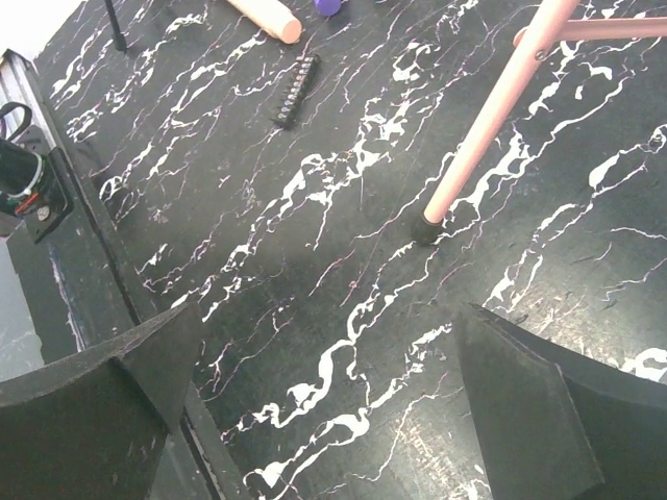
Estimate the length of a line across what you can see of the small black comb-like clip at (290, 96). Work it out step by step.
Real size ~ 7.8 cm
Opposite edges: (277, 124), (312, 54)
Apparent size = sqrt((312 - 277)**2 + (124 - 54)**2) = 78 px
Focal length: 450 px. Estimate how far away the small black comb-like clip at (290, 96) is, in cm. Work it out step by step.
Depth = focal length * real size / apparent size = 450 * 7.8 / 78 = 45.0 cm
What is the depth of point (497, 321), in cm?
12.0
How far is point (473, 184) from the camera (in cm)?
33.4
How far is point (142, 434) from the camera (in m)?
0.10
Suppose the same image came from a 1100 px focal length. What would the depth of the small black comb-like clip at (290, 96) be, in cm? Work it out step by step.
Depth = focal length * real size / apparent size = 1100 * 7.8 / 78 = 110.0 cm
